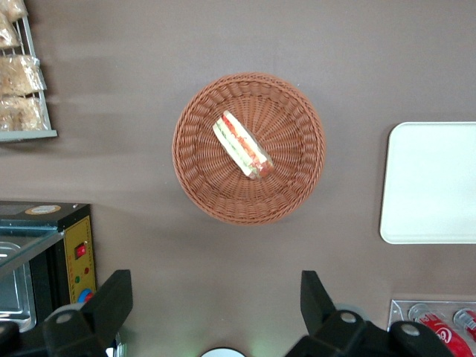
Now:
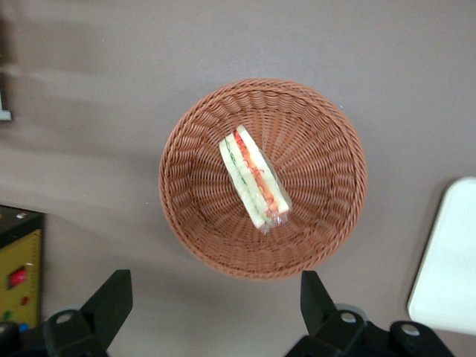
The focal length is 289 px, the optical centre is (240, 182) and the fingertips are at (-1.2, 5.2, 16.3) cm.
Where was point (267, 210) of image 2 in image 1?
[252, 162]
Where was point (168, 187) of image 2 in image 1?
[180, 164]
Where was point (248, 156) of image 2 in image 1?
[234, 130]
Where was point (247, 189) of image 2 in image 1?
[236, 152]
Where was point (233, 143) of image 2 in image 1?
[222, 123]
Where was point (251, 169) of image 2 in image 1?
[237, 138]
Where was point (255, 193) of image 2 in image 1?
[242, 153]
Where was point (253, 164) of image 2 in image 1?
[238, 135]
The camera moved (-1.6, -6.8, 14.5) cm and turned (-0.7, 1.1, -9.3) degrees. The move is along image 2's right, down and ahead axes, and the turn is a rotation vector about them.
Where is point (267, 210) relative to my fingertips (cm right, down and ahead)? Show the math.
Same point in image 1: (252, 162)
Lens distortion: small
Corrected for the turn = (252, 162) rotated by (0.7, -1.1, 9.3) degrees = (250, 160)
Disparity in y = 160 - 210 = -50 px
Pixels from centre = 160 - 182 = -22 px
Depth = (focal length * move down - pixels from centre * move ahead) / disparity = (289 * (-6.8) - (-22) * 14.5) / (-50) = (-1965.2 - (-319)) / (-50) = -1646.2 / (-50) = 32.9 cm
Right of the camera = (x - centre x) * depth / focal length = (267 - 240) * 32.9 / 289 = 3.1 cm
Down from the camera = (y - centre y) * depth / focal length = (210 - 182) * 32.9 / 289 = 3.2 cm
From the fingertips = (right, down, depth) - fingertips = (3.1, 3.2, 32.9) - (-1.2, 5.2, 16.3) = (4.3, -2.0, 16.6) cm
Between the fingers? no
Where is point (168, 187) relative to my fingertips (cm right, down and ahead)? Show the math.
Same point in image 1: (180, 164)
Lens distortion: small
Corrected for the turn = (180, 164) rotated by (0.7, -1.1, 9.3) degrees = (178, 150)
Disparity in y = 150 - 187 = -37 px
Pixels from centre = 150 - 182 = -32 px
Depth = (focal length * move down - pixels from centre * move ahead) / disparity = (289 * (-6.8) - (-32) * 14.5) / (-37) = (-1965.2 - (-464)) / (-37) = -1501.2 / (-37) = 40.6 cm
Right of the camera = (x - centre x) * depth / focal length = (168 - 240) * 40.6 / 289 = -10.1 cm
Down from the camera = (y - centre y) * depth / focal length = (187 - 182) * 40.6 / 289 = 0.7 cm
From the fingertips = (right, down, depth) - fingertips = (-10.1, 0.7, 40.6) - (-1.2, 5.2, 16.3) = (-8.9, -4.5, 24.3) cm
Between the fingers? no
